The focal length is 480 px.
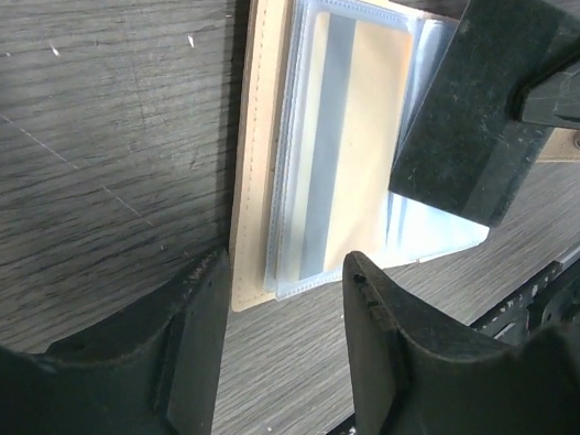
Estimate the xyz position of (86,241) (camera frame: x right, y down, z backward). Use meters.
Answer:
(-0.053, 0.006, -0.124)

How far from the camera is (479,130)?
184 mm

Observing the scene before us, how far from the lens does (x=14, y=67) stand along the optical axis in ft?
0.338

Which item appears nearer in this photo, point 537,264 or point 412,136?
point 412,136

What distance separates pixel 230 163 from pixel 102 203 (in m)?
0.039

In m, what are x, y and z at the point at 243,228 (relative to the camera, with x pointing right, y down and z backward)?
(-0.014, 0.003, -0.150)

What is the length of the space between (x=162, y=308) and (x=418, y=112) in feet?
0.422

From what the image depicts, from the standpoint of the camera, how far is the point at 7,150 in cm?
10.7

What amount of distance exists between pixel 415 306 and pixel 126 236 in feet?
0.260

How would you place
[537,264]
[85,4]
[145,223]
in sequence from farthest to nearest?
[537,264] > [145,223] > [85,4]

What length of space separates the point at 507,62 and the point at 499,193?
0.169 feet

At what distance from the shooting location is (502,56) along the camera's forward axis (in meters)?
0.175

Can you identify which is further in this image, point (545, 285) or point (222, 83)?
point (545, 285)

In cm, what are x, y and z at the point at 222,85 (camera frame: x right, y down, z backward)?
(-1.9, -3.8, -13.6)

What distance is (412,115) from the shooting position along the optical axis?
0.183 m

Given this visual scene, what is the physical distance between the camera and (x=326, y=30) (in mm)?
142

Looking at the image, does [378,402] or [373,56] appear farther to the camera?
[373,56]

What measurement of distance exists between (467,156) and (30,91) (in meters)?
0.153

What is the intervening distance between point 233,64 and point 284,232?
0.184 ft

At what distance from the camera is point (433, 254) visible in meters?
0.221

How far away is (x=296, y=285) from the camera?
0.556 ft

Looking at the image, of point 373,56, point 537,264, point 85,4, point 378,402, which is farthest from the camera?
point 537,264

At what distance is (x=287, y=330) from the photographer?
0.595 ft
